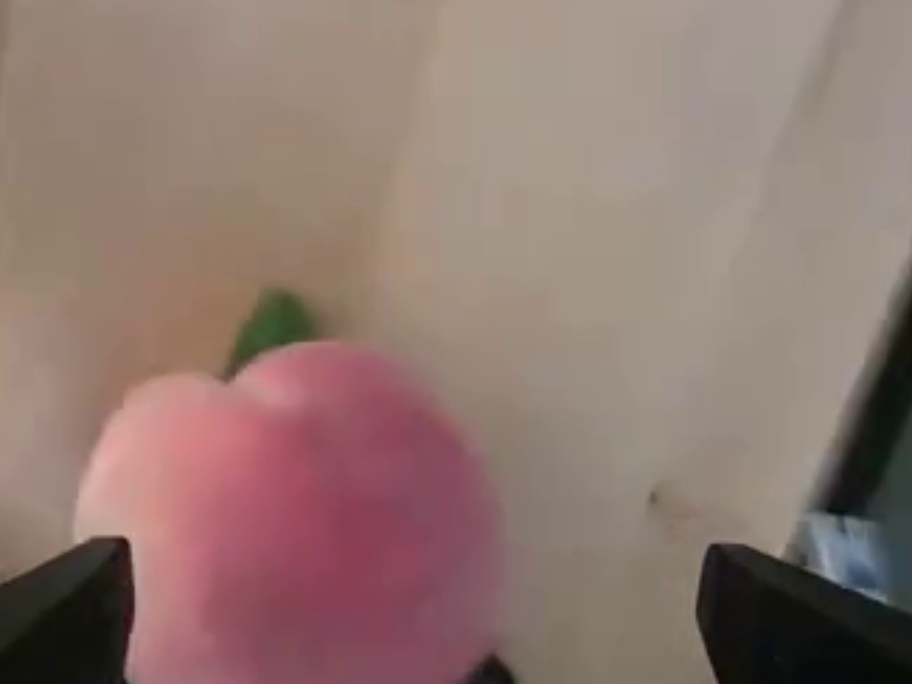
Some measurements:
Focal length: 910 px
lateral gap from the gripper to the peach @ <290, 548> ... left by 2.2 centimeters
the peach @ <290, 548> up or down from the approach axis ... down
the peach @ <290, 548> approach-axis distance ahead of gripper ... 5.1 centimeters
